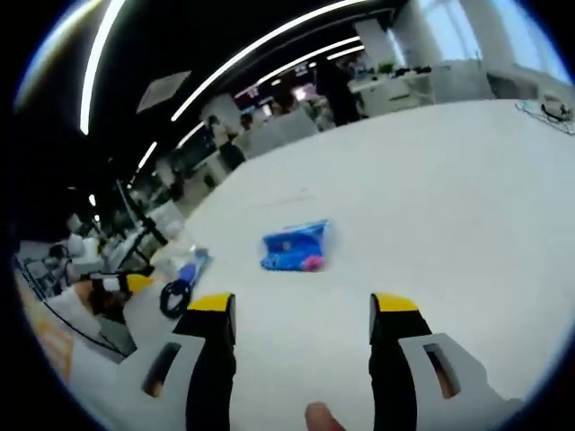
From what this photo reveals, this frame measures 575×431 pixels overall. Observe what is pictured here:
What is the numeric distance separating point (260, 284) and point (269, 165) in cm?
66.6

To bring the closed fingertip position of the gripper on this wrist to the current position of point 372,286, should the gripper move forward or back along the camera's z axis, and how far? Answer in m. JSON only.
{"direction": "forward", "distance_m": 0.098}

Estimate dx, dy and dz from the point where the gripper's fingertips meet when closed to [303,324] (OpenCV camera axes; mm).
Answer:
(-4, 101, 97)

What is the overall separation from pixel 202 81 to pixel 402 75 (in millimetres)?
4121

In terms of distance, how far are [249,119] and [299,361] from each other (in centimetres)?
298.4

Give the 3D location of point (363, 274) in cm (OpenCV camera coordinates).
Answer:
(9.3, 9.2, 24.8)

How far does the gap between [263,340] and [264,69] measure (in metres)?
5.387

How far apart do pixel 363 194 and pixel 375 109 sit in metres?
2.864

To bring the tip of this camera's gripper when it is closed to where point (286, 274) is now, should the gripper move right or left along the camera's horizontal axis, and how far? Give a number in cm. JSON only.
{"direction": "left", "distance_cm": 3.2}

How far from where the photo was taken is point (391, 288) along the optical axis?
0.209 meters

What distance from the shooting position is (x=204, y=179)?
4.762m

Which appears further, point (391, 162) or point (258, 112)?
point (258, 112)

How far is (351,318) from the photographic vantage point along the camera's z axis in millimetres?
204

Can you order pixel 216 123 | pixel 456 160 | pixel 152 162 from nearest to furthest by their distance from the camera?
pixel 456 160 < pixel 216 123 < pixel 152 162

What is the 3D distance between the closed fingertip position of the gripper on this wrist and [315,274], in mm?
168

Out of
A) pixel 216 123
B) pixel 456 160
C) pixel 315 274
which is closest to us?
pixel 315 274

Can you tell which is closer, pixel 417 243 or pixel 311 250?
pixel 417 243

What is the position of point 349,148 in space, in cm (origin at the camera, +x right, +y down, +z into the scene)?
(18.0, -21.3, 62.2)

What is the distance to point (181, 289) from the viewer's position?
0.388 m

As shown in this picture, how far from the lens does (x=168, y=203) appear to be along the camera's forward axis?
1929 millimetres

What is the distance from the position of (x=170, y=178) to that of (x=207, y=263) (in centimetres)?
534.1

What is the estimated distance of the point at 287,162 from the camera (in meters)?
0.806

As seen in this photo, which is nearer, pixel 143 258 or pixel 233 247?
pixel 233 247

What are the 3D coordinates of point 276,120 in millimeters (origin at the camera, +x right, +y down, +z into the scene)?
(-142, -582, 1144)

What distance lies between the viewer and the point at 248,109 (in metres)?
3.390

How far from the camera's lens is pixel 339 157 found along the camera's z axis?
603 millimetres

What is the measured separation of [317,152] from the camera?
2.406 ft
